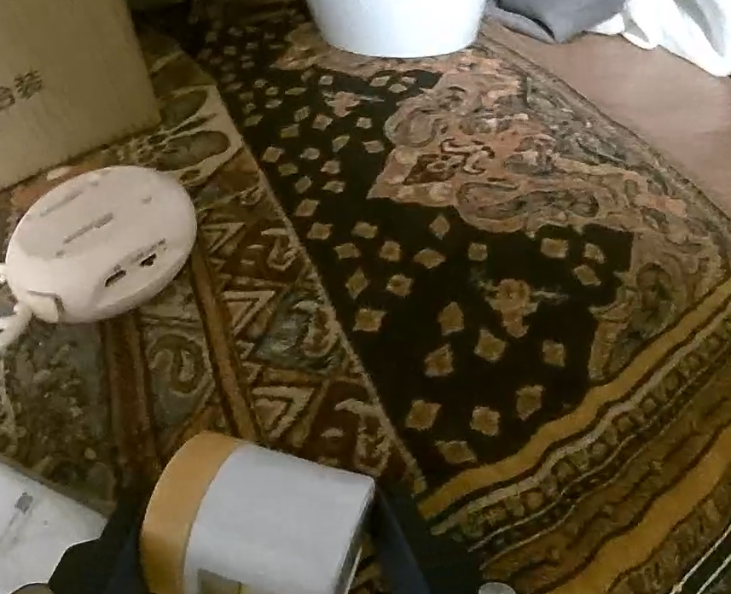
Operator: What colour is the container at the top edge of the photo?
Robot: It is white.
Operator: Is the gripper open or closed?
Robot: It is not fully closed, as its jaws are apart with a cylinder between them.
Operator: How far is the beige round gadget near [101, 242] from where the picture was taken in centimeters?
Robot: Approximately 14.7 cm
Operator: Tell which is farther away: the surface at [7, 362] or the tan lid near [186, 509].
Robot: The surface at [7, 362]
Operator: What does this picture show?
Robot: A patterned rug with a cardboard box, a round pale device, a white container and some cloth on or around it, and a white and orange-tan cylinder between dark gripper jaws in the foreground.
